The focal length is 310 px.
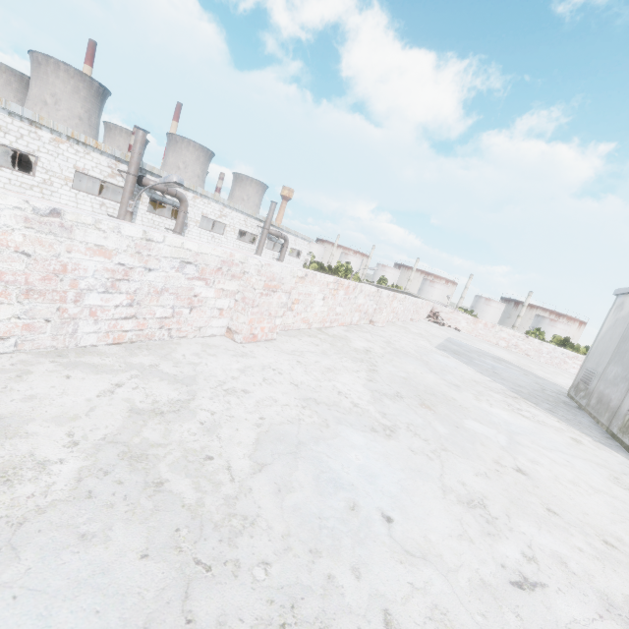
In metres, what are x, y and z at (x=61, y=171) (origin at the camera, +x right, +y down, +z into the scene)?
(-13.69, -7.74, 17.02)

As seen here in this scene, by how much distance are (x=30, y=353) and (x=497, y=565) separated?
2528 millimetres

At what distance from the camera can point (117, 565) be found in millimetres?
886

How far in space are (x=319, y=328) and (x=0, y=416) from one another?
3805 millimetres

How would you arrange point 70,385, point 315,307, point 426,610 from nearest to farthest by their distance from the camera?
point 426,610 < point 70,385 < point 315,307

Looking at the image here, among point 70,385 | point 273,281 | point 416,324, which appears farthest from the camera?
point 416,324

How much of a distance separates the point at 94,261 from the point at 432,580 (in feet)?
7.42

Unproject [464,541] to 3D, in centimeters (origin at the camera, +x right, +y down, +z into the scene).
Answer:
(69, 104, 144)

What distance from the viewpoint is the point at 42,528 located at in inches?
36.0

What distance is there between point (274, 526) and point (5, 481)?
0.90m

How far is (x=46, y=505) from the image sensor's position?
0.98 metres

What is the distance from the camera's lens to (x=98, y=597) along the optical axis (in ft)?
2.64

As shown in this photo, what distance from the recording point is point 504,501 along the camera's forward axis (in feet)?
6.12

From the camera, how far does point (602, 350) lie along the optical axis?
576 centimetres

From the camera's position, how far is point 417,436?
91.2 inches

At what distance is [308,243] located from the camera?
40312 millimetres

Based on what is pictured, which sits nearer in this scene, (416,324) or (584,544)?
(584,544)

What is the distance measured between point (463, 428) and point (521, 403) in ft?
7.70

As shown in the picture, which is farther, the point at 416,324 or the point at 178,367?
the point at 416,324

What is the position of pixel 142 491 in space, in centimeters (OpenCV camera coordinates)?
(-62, 64, 113)

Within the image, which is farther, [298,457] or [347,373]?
[347,373]

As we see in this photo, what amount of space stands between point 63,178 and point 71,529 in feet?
73.2

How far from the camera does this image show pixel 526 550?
4.96ft
